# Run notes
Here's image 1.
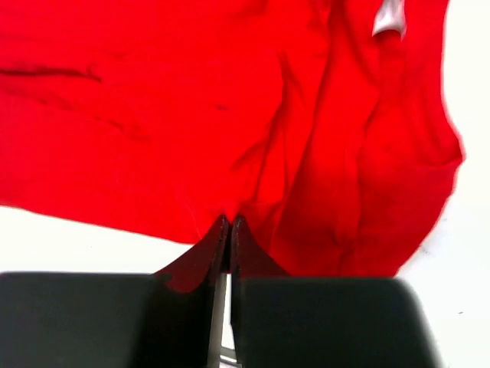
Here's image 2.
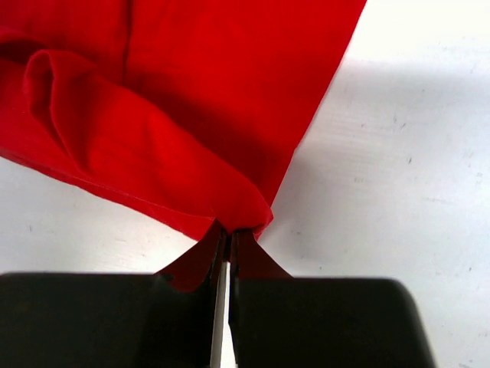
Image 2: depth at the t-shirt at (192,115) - 19.5 centimetres.
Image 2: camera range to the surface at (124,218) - 26.2 centimetres.
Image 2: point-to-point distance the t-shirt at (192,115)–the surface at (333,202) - 11.4 centimetres.
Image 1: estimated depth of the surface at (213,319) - 6.4 centimetres.
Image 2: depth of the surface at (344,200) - 20.8 centimetres.
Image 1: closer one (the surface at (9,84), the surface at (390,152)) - The surface at (390,152).
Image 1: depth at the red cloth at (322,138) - 20.6 centimetres.
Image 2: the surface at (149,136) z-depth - 13.7 centimetres.
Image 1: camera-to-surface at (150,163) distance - 25.0 centimetres.
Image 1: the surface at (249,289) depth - 3.3 centimetres.
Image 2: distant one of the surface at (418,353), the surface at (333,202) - The surface at (333,202).
